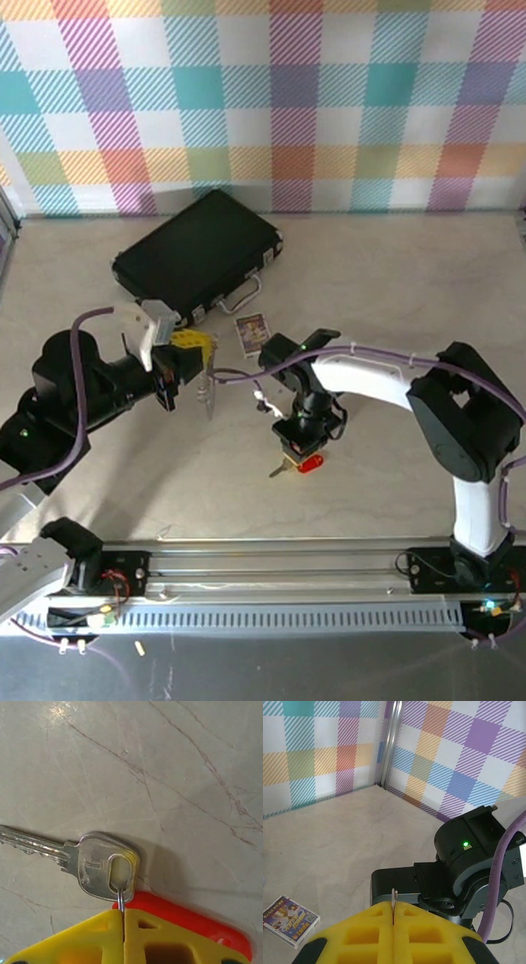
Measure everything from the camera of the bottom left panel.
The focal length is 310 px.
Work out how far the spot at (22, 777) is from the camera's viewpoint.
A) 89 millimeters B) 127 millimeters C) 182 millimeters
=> A
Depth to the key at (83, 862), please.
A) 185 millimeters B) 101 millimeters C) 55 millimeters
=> B
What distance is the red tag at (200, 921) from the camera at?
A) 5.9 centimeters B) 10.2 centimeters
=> B
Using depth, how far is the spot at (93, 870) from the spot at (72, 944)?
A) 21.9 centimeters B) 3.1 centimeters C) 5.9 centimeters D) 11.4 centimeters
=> B
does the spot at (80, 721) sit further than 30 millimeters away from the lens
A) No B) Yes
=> B
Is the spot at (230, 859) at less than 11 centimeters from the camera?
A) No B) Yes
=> B
